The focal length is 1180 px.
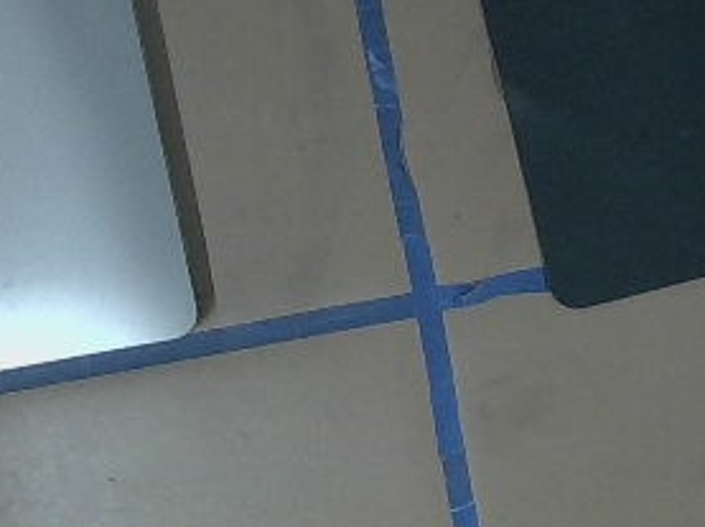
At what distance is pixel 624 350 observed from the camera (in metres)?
0.465

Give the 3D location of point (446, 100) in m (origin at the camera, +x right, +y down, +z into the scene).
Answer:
(0.037, -0.062, 0.466)

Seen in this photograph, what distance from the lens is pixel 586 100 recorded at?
0.461m

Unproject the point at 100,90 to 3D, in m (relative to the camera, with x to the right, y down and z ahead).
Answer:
(-0.095, -0.065, 0.468)

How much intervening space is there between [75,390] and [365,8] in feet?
0.616

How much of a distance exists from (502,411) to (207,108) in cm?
16.5

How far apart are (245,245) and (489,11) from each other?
0.130 metres

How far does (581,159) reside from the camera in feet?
1.514

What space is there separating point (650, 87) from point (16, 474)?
11.55 inches

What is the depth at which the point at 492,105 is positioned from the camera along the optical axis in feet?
1.525

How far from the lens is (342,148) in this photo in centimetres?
46.9

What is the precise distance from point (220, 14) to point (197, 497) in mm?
189

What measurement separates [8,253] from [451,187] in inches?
6.83

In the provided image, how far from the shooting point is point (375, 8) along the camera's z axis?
46.6 cm

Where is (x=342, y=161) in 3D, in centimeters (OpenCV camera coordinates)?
(-0.4, -3.9, 46.9)

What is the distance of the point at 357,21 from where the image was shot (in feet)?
1.532

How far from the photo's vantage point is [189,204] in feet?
1.549

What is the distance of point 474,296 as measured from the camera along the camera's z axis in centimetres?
46.8
